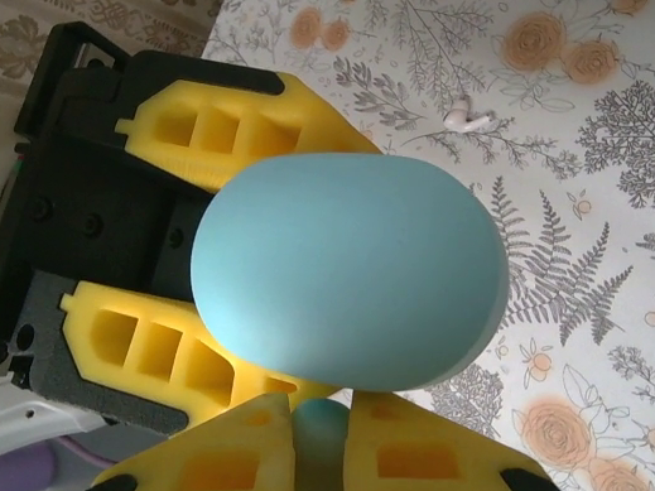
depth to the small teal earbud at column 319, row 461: 8.0 centimeters.
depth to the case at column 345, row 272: 7.9 centimeters.
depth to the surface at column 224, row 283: 8.9 centimeters.
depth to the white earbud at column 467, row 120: 35.4 centimeters.
